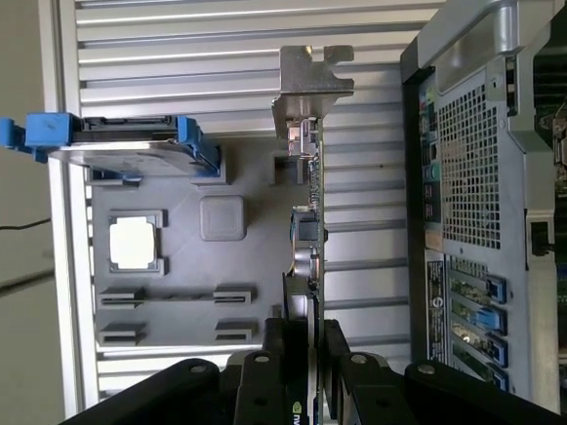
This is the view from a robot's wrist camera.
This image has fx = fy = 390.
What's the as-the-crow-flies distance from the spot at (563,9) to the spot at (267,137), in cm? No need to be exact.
About 25 centimetres
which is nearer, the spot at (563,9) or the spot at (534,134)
The spot at (534,134)
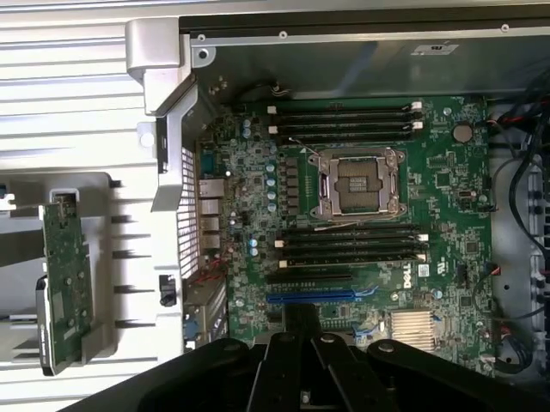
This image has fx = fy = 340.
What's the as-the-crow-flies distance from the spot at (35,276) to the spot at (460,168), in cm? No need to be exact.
About 48 centimetres
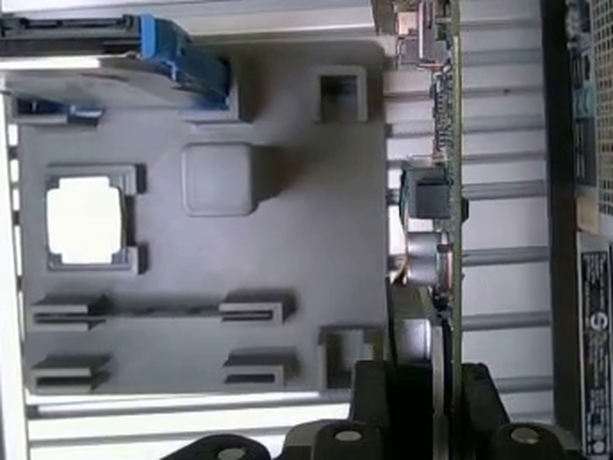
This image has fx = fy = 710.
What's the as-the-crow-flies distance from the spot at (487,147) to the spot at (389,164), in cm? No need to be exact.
About 6 centimetres
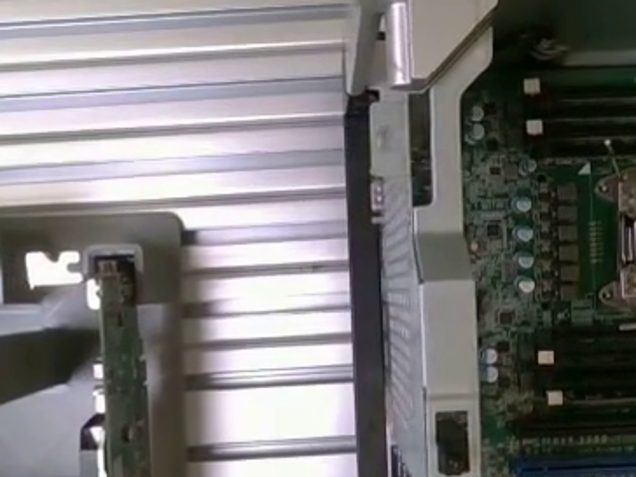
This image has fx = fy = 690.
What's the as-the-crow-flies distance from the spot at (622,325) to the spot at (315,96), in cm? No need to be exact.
About 20 centimetres
